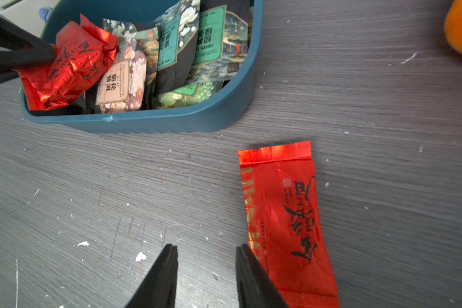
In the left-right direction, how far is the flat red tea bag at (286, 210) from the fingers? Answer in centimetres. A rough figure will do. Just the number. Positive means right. 5
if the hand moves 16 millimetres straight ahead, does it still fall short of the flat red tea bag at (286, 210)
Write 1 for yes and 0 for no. 1
